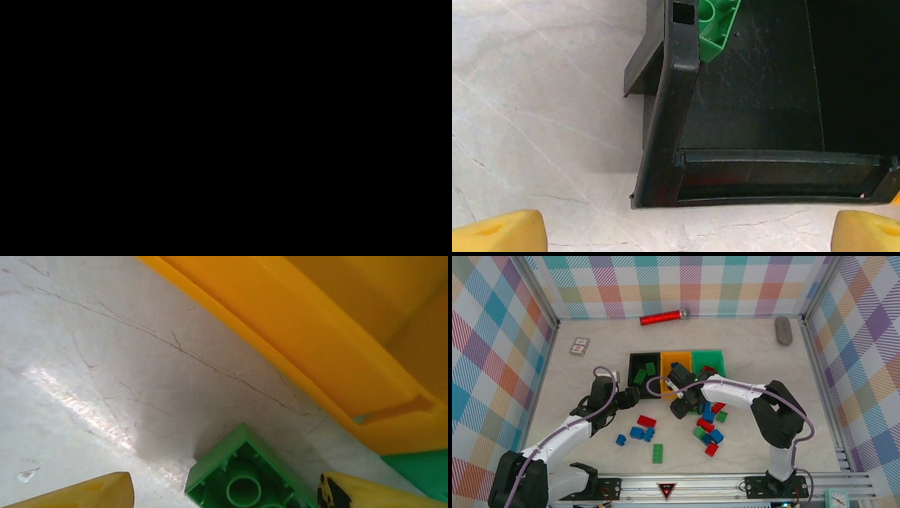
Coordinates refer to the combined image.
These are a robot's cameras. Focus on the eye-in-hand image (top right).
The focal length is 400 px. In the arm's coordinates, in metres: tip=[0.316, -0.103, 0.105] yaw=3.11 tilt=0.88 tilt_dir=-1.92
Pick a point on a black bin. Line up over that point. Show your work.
Black bin: at (672, 92)
Going straight down, the gripper lands at: (617, 234)
Error right in the image ≈ 0.000 m
Error up in the image ≈ 0.039 m
Image right, in the arm's axes = (cos(yaw), sin(yaw)) = (cos(3.11), sin(3.11)) = (-1.000, 0.032)
Image up, in the arm's axes = (-sin(yaw), cos(yaw)) = (-0.032, -1.000)
Move = error right × image right + error up × image up = 0.000 × (-1.000, 0.032) + 0.039 × (-0.032, -1.000) = (-0.001, -0.039) m
New position = tip + move = (0.316, -0.103) + (-0.001, -0.039) = (0.315, -0.142) m
Length of the move = √((-0.001)² + (-0.039)²) = 0.039 m
Lined up already (within 0.02 m)? 0.039 ≥ 0.02, so no
